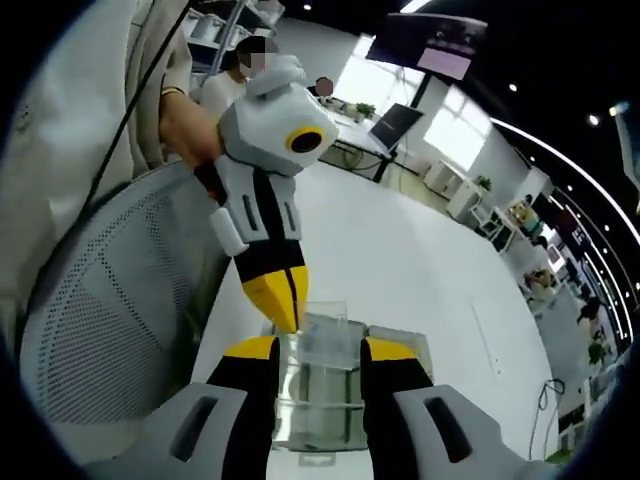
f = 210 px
- the box seen at (320, 425) depth value: 177 millimeters.
- true distance the box seen at (320, 425) to the surface at (312, 70): 4959 millimeters.
- z offset the surface at (176, 204) from the surface at (158, 328): 36 millimeters.
- farther from lens, the surface at (461, 95) or the surface at (321, 418): The surface at (461, 95).
